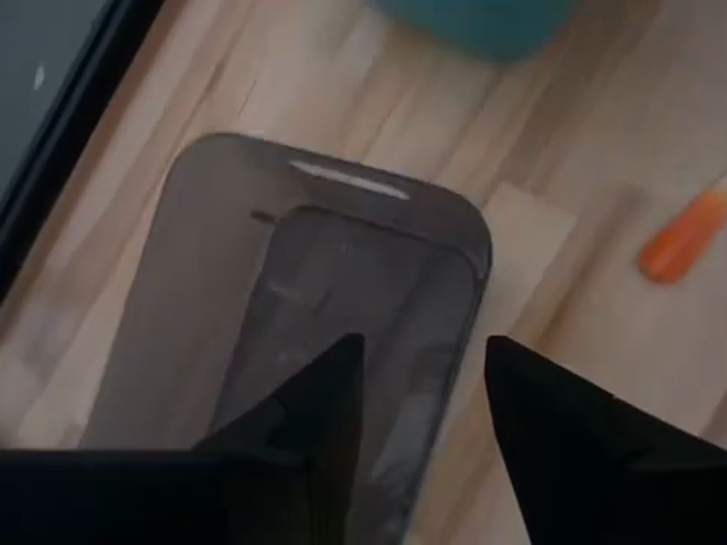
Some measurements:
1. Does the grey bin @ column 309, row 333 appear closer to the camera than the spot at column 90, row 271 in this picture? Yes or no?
Yes
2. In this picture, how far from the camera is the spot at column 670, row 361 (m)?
Around 0.216 m.
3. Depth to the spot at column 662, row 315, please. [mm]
I'd estimate 219 mm.
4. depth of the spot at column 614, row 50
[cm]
Close to 23.7 cm.
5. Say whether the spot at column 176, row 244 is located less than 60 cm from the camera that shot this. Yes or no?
Yes
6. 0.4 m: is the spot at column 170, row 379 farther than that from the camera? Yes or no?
No
